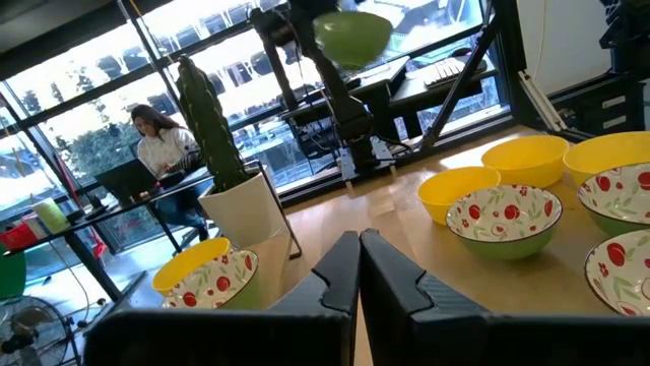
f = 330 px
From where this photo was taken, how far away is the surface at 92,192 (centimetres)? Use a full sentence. The surface at 92,192 lies at roughly 328.9 centimetres from the camera.
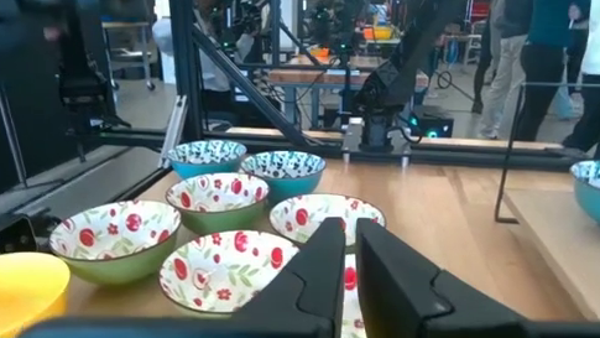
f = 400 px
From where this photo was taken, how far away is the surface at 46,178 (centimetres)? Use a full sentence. The surface at 46,178 lies at roughly 240.0 centimetres from the camera.
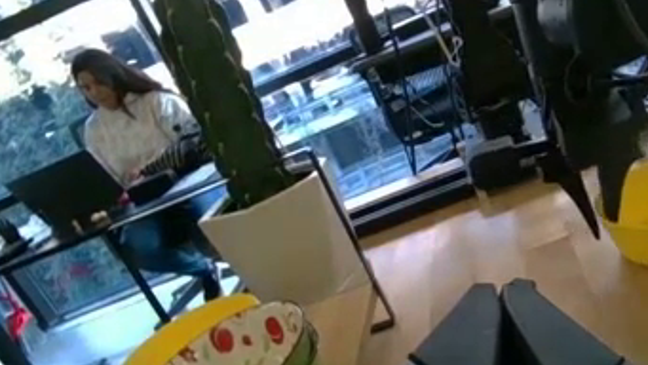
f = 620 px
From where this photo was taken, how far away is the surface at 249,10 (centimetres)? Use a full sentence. The surface at 249,10 lies at roughly 330.9 centimetres from the camera.
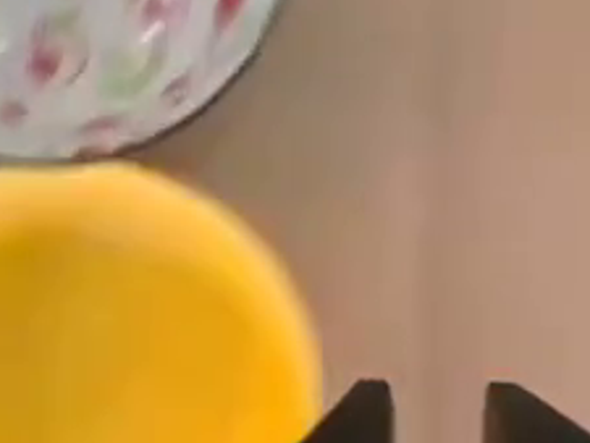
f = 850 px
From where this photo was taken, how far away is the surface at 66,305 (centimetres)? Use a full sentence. The surface at 66,305 lies at roughly 23.7 centimetres from the camera.
